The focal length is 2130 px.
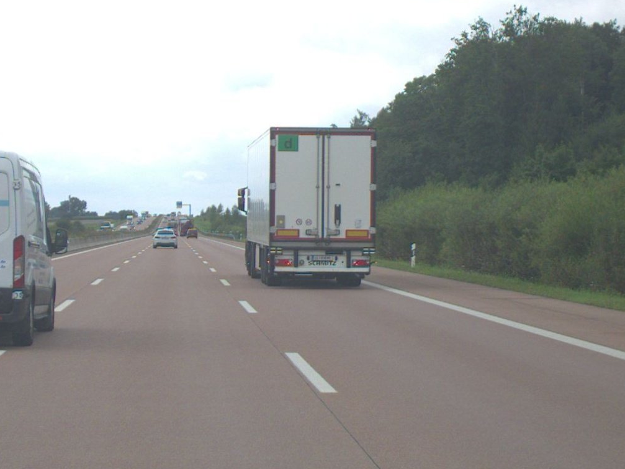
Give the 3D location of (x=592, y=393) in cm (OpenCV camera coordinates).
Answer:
(252, 143, 1934)

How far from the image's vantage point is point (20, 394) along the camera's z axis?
734 inches

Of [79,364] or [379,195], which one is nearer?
[79,364]

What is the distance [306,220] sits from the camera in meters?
50.8

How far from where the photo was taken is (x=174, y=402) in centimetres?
1812

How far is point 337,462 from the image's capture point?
546 inches

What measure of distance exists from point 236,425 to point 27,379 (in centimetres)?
480

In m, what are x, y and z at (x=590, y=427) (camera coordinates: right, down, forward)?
(2.11, 1.45, 16.29)

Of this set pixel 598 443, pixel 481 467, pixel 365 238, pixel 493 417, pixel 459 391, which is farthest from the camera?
pixel 365 238

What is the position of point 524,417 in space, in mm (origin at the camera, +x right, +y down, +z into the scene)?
(1683, 1449, 17020)

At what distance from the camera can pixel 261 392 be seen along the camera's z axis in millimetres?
19067

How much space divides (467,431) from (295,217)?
34708 mm

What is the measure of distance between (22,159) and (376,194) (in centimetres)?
2776

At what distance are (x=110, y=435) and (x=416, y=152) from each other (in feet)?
119

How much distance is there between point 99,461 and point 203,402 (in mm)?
4615

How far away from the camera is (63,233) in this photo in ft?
91.2

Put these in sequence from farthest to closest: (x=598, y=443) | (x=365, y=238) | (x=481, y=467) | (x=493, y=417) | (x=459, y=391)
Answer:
(x=365, y=238) > (x=459, y=391) > (x=493, y=417) > (x=598, y=443) > (x=481, y=467)

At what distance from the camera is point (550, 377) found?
2142 cm

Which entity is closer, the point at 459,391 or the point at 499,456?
the point at 499,456

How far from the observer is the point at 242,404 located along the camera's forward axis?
18.0m

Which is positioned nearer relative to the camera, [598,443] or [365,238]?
[598,443]

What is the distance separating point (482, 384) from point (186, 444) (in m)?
6.18

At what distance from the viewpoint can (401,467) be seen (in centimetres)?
1349
